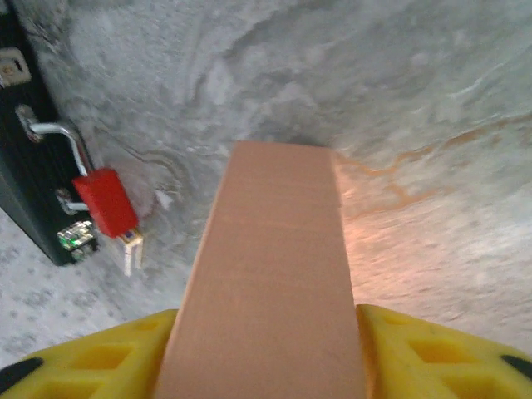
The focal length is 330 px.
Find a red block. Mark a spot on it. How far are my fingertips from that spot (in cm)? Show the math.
Where the fingertips would meet: at (270, 322), depth ≈ 9.3 cm
Red block: at (100, 189), depth ≈ 29.2 cm
Forward = object depth − fingertip depth = 29.2 − 9.3 = 19.9 cm
Right of the fingertips ≈ -15.1 cm
Down from the fingertips ≈ -4.5 cm
Straight-line distance = √(forward² + right² + down²) = √(19.9² + (-15.1)² + (-4.5)²) = 25.4 cm
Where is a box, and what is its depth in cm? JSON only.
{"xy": [264, 328], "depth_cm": 7.3}
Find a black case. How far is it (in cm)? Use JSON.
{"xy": [34, 168], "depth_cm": 31.8}
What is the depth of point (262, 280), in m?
0.083
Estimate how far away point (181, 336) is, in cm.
7.2
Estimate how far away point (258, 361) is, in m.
0.068
